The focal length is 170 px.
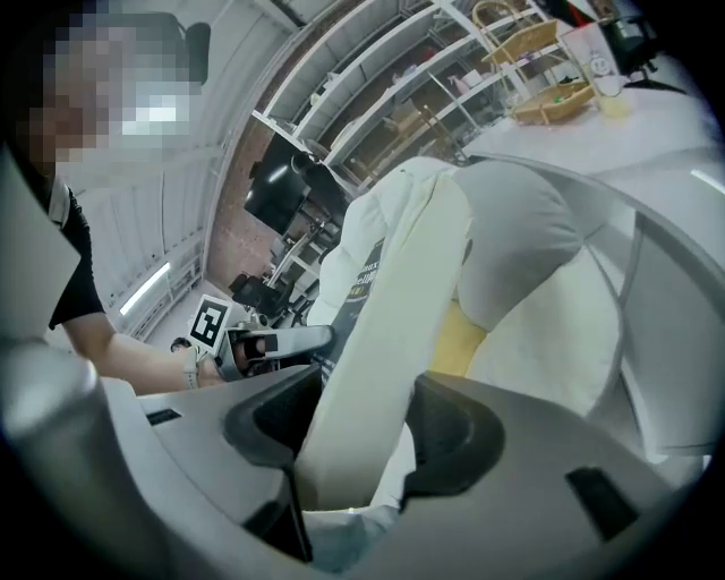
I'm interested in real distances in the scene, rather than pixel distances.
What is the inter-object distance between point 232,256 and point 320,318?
3753 millimetres

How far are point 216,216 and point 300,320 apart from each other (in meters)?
2.662

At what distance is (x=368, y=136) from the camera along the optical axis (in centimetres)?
165.7

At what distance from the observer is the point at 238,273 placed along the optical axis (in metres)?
3.405

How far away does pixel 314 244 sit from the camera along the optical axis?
2442 mm

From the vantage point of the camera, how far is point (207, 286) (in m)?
3.572

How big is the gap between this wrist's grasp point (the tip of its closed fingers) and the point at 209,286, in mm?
5393

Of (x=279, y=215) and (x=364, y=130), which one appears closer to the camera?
(x=364, y=130)

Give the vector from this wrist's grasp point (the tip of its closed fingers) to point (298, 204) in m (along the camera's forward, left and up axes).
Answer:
(1.818, 0.814, 1.065)

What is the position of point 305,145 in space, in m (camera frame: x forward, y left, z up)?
(1.366, 0.591, 1.397)

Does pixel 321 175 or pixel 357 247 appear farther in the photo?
pixel 321 175

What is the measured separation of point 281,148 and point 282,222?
0.936m

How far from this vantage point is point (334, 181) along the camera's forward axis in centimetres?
127.9

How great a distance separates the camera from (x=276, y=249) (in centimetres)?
241.8

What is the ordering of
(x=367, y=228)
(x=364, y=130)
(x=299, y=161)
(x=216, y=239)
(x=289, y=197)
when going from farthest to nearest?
(x=216, y=239), (x=289, y=197), (x=364, y=130), (x=299, y=161), (x=367, y=228)

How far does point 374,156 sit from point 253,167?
59.49 inches

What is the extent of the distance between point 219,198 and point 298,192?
1.927m

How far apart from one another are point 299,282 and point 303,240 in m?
0.976

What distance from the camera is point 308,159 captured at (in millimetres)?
1094

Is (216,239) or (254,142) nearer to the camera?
(254,142)

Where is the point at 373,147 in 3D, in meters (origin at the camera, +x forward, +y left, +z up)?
(1.741, -0.103, 1.676)

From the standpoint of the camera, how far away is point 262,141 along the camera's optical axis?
172.9 cm

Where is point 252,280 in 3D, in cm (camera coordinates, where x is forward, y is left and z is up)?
(219.9, 161.9, 8.1)

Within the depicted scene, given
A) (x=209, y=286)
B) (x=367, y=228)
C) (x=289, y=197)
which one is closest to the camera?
(x=367, y=228)

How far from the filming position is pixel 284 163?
5.152ft
